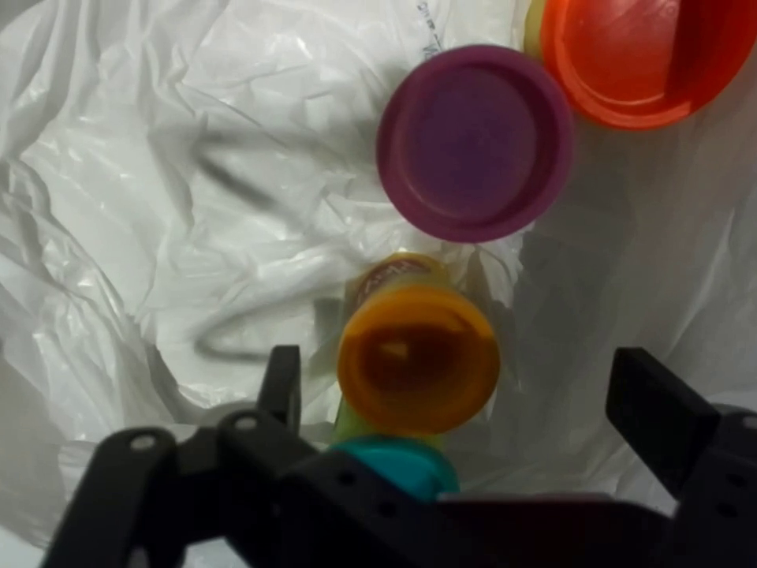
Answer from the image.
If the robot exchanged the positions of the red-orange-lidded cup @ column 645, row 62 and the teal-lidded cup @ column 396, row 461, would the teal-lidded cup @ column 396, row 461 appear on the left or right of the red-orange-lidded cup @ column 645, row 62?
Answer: right
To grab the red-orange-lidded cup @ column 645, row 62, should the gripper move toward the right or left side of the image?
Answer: right
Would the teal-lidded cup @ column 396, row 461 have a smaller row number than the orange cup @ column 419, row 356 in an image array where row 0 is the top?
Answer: no
